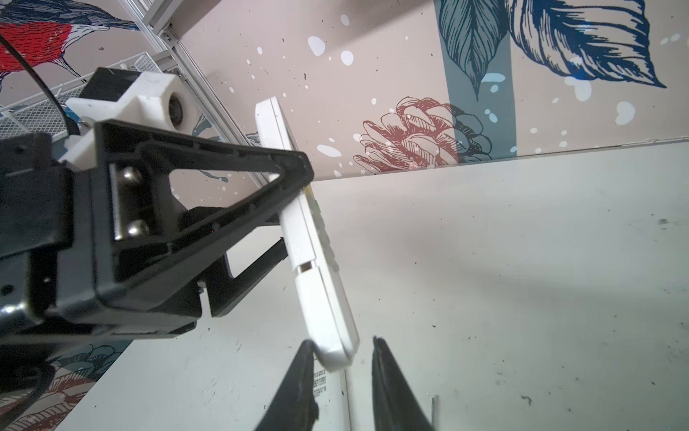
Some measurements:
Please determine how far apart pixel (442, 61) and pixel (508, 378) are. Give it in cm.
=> I get 37.9 cm.
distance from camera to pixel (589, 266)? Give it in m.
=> The depth is 0.227 m.
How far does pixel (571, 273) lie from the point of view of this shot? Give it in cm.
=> Pixel (571, 273) sits about 22.9 cm away.
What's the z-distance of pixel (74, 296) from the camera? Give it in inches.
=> Estimated at 2.7 in.
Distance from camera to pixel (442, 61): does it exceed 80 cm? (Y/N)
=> N
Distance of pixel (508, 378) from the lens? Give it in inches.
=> Maybe 7.7 in.
